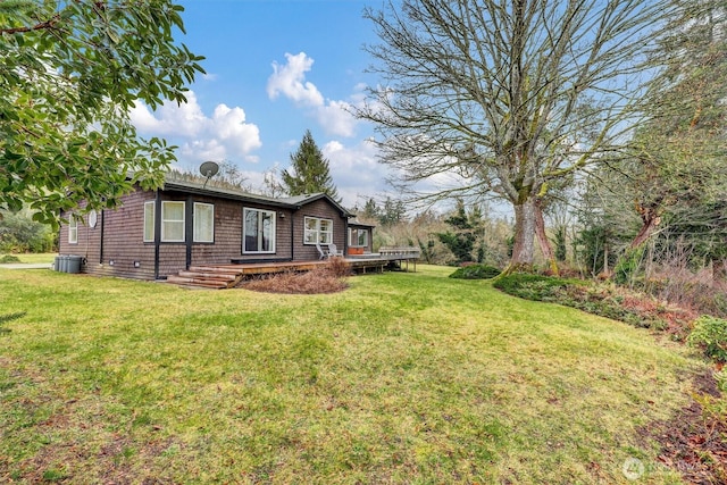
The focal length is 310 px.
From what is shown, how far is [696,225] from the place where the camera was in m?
10.0

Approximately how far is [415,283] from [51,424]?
29.6 ft

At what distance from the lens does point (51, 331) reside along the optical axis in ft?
13.7

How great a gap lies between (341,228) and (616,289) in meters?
12.0

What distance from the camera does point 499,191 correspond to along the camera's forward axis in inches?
416

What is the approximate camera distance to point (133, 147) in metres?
2.12

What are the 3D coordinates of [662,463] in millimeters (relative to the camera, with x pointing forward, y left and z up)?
(2246, -2147, -1589)

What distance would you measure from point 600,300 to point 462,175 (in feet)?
16.3

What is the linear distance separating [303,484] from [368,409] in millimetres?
934

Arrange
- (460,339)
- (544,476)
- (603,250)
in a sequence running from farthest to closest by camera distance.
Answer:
(603,250)
(460,339)
(544,476)

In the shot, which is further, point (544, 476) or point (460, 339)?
point (460, 339)

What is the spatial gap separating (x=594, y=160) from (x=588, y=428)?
8.81 metres

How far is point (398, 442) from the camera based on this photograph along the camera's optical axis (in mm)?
2324

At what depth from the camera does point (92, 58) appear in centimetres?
160

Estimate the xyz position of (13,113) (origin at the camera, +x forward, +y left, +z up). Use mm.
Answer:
(1275, 1427, 527)

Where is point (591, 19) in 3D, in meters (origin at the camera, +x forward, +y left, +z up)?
(7.84, -5.70, 5.57)

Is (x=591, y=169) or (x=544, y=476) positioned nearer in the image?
(x=544, y=476)

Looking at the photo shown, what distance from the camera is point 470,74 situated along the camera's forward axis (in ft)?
28.8

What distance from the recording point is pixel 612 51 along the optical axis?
796 centimetres

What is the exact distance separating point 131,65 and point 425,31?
348 inches

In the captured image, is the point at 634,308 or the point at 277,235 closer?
the point at 634,308

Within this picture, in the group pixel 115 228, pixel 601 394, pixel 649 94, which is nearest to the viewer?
pixel 601 394

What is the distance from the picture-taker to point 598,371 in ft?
12.2
